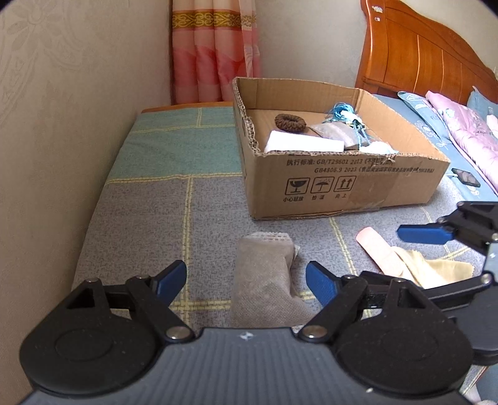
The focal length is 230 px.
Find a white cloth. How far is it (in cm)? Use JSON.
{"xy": [305, 143], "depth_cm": 26.9}
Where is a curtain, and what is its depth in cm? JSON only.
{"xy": [215, 52], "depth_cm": 63.8}
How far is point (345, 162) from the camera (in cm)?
17.8
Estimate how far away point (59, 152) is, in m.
0.169
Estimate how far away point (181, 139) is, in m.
0.319
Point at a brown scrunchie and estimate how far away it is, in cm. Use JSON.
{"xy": [290, 121], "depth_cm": 32.9}
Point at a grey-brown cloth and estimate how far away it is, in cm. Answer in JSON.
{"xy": [265, 280], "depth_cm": 15.7}
